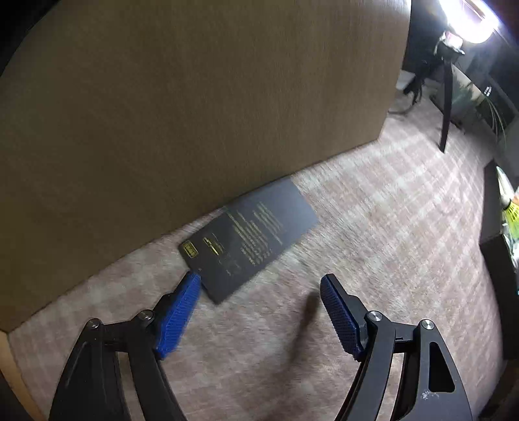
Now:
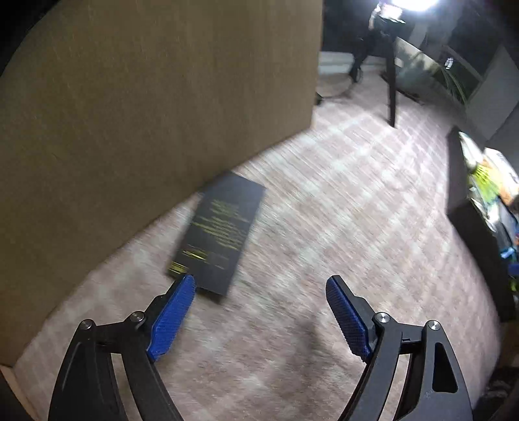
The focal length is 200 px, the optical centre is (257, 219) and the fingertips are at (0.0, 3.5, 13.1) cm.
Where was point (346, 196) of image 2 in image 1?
[406, 211]
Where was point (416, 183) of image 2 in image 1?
[459, 211]
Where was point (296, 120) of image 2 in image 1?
[369, 131]
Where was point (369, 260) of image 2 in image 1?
[419, 276]
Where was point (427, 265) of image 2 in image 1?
[460, 289]
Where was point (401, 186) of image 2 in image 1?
[448, 211]
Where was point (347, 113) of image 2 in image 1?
[405, 131]
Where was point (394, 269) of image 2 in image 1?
[436, 288]
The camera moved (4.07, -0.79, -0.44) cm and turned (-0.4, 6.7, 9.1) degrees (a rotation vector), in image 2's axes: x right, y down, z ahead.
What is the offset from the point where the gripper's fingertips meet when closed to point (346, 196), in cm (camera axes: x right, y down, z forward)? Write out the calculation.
In image 1: (406, 211)
Lens distortion: too large to triangulate
Depth by eye ≈ 18.3 cm
Right of the camera ≈ 8.8 cm
Down from the camera ≈ -2.3 cm
Offset = (right, down, depth) - fingertips = (8.8, -2.3, 18.3) - (0.0, 3.5, 13.1) = (8.8, -5.8, 5.2) cm
Between the fingers? no
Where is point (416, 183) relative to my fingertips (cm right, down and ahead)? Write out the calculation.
In image 1: (459, 211)
Lens distortion: too large to triangulate
Depth by eye ≈ 20.8 cm
Right of the camera ≈ 21.8 cm
Down from the camera ≈ -4.9 cm
Offset = (right, down, depth) - fingertips = (21.8, -4.9, 20.8) - (0.0, 3.5, 13.1) = (21.8, -8.4, 7.7) cm
Between the fingers? no
